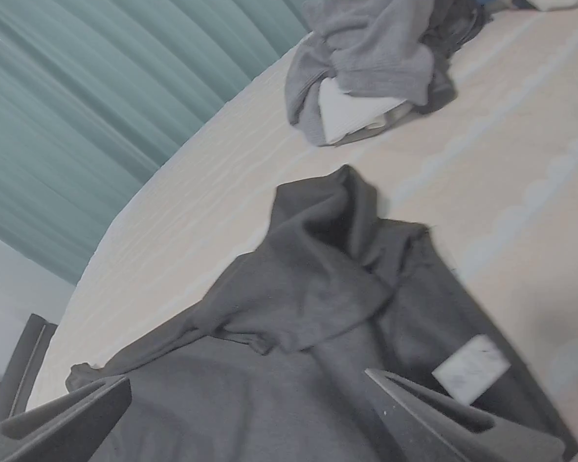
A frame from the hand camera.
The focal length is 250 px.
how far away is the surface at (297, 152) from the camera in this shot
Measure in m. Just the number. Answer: 0.340
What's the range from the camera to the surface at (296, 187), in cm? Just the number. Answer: 18.7
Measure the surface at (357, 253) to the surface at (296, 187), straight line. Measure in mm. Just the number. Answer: 64
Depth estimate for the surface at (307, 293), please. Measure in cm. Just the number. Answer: 15.1
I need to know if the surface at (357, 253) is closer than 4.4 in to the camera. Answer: No.
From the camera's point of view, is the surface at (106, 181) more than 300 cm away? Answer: No.
